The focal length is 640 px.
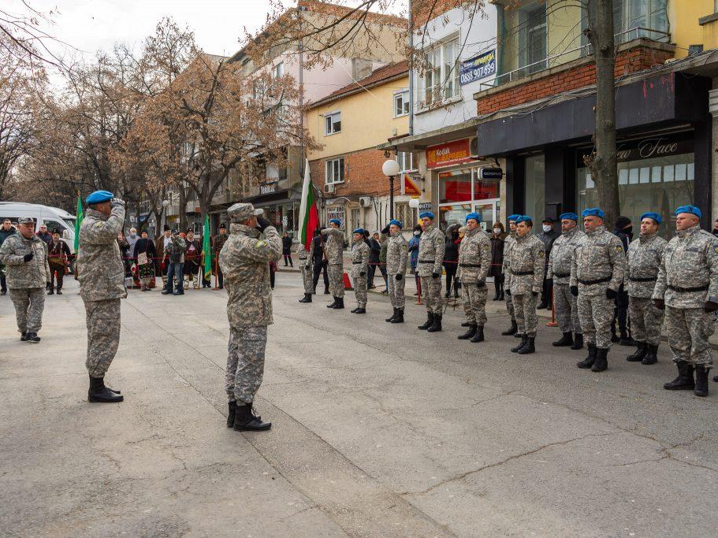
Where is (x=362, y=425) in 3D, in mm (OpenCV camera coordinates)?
(33, 1344, 5481)

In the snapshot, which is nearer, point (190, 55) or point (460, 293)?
point (460, 293)

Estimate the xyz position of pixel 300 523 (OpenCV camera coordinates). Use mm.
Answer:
(-334, 1456, 3655)

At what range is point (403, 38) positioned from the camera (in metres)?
13.1

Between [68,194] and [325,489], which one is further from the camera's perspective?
[68,194]

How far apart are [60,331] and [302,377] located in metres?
5.79

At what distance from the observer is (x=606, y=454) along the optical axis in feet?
15.6

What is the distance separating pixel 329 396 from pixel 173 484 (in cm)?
241

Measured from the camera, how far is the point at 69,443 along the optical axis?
5.06 meters

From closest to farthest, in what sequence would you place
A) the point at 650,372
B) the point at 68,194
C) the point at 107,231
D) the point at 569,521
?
the point at 569,521
the point at 107,231
the point at 650,372
the point at 68,194

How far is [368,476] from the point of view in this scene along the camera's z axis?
4.38m

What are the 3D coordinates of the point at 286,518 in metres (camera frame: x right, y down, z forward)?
(-0.42, 1.45, 3.71)

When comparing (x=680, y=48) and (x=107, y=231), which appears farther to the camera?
(x=680, y=48)

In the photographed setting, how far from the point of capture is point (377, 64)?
37044 mm

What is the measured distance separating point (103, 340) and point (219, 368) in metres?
1.74

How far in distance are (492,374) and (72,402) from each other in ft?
14.9

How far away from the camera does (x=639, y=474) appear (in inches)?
172

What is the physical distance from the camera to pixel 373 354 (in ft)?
28.6

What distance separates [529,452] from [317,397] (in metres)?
2.35

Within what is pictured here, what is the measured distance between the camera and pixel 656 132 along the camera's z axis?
13.5 metres

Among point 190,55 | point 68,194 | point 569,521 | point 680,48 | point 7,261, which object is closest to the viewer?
point 569,521

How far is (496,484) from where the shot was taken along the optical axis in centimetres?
421

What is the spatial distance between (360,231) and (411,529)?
10.6m
